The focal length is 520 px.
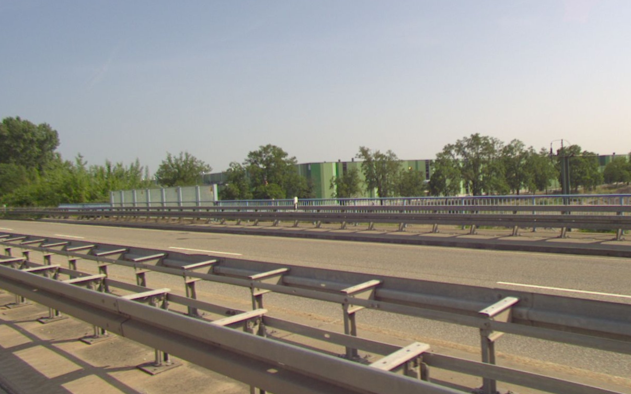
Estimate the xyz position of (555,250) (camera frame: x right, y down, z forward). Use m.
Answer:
(5.71, 1.24, 11.89)

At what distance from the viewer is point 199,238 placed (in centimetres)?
2166

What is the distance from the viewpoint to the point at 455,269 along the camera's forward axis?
33.7ft

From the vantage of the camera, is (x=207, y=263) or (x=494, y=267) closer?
(x=494, y=267)

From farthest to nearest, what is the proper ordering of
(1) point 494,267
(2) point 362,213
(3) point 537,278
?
(2) point 362,213 > (1) point 494,267 > (3) point 537,278

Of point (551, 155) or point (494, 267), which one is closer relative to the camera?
point (494, 267)

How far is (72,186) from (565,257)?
162 ft

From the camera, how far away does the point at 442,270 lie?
10294 mm

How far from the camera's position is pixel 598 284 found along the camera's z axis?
8.17 m

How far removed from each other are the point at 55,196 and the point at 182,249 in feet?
153

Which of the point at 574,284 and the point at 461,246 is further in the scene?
the point at 461,246

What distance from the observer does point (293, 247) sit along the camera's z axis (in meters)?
16.2

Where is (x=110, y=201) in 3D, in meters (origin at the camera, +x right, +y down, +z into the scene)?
(-15.32, 0.34, 41.24)

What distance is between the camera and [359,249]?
14728 mm

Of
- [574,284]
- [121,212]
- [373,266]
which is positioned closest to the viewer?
[574,284]

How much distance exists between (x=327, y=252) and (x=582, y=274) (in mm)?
6938

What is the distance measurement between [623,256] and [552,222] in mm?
2103

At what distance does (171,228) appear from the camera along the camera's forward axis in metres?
26.4

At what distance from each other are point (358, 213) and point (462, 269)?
24.5 feet

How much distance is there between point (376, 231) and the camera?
17269mm

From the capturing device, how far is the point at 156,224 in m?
29.0

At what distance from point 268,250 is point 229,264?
2.76m

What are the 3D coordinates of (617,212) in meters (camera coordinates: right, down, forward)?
(7.08, 0.36, 11.57)
